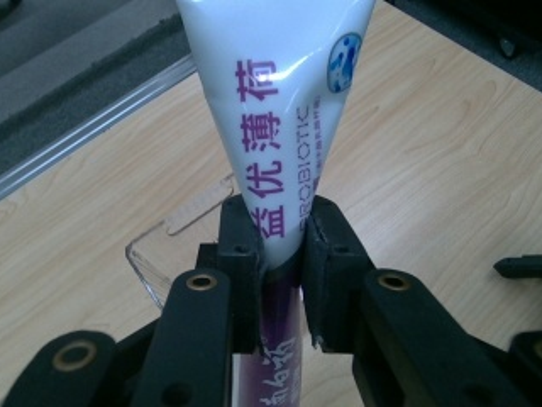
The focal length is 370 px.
Operator: Tell me the distance from the viewpoint to the spot at pixel <87, 44>.
Robot: 134.8 cm
Operator: Taking depth into account, what's the distance between the white-and-purple toothpaste tube at <278, 109> and the spot at pixel <251, 326>?
Robot: 4.7 cm
Operator: Which object, the white-and-purple toothpaste tube at <278, 109> or the spot at pixel <139, 153>, has more distance to the camera?
Robot: The spot at pixel <139, 153>
Operator: So how far away from us is the spot at pixel <508, 301> in this picture?
Robot: 31.7 cm
Operator: farther from camera: the spot at pixel <75, 177> or the spot at pixel <470, 302>?
Robot: The spot at pixel <75, 177>
